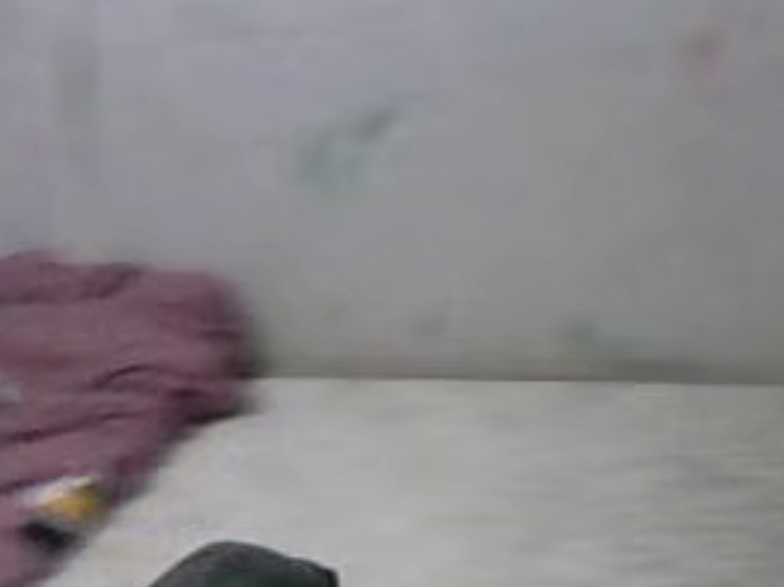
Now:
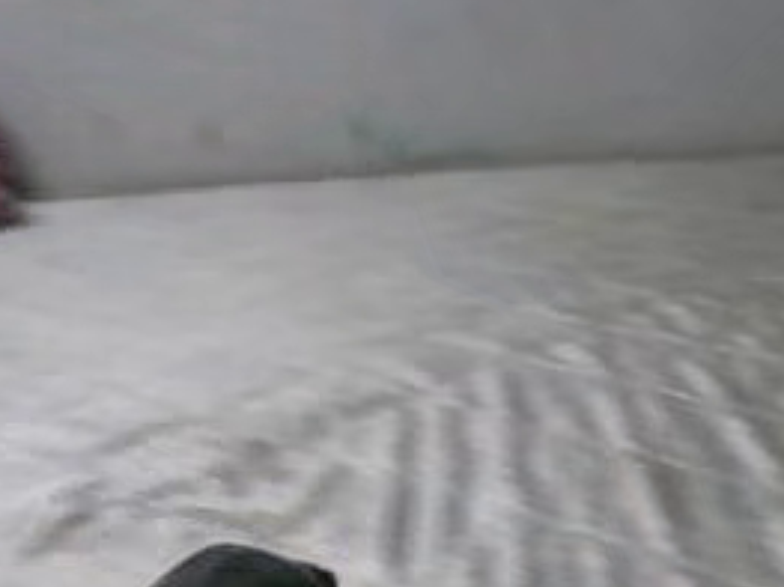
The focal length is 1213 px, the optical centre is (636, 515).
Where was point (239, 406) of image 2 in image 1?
out of view
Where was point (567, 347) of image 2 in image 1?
out of view
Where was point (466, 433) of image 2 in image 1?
out of view
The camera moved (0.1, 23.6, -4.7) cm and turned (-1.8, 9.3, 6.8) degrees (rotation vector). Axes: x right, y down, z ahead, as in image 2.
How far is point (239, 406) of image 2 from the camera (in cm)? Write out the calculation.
Match in image 1: out of view, so can't triangulate
Depth by eye ≈ 81.8 cm
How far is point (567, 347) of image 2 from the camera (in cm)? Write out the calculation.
Match in image 1: out of view, so can't triangulate
Depth by eye ≈ 90.0 cm
